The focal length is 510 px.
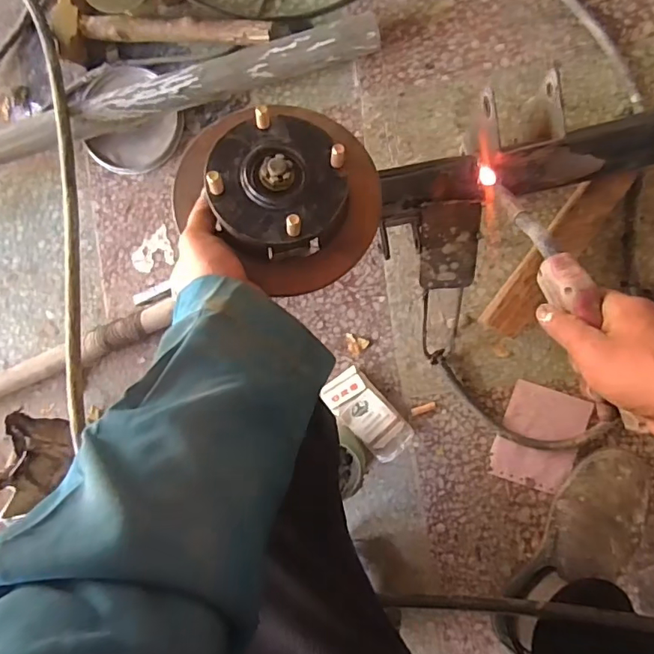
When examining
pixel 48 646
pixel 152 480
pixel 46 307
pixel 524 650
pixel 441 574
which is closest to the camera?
pixel 48 646

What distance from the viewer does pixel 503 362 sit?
2.158 ft

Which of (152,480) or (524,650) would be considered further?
(524,650)

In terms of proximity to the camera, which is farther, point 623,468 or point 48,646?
point 623,468

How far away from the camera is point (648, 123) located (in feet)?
1.68

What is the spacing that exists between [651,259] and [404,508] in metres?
0.45

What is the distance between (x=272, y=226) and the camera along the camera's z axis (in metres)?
0.45

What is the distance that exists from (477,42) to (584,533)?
62.1 cm

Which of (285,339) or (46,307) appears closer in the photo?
(285,339)

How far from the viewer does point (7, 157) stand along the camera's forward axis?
2.292ft

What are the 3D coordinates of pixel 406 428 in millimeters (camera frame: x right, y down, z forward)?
(103, 130, 661)

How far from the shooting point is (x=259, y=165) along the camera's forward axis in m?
0.46

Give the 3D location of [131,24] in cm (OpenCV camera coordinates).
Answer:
(-27.2, -42.2, 67.9)

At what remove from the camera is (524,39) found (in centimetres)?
64.1

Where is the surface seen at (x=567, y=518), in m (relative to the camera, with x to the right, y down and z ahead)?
(0.282, 0.223, 0.604)

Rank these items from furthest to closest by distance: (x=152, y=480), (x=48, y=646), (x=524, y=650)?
(x=524, y=650), (x=152, y=480), (x=48, y=646)

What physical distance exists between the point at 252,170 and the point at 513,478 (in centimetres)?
49.9

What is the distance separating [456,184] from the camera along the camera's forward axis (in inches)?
20.91

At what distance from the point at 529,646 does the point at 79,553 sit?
22.03 inches

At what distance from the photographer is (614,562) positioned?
1.939 ft

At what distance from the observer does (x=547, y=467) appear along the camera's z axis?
25.64 inches

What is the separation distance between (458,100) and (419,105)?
5.1 centimetres

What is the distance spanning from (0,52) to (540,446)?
0.94m
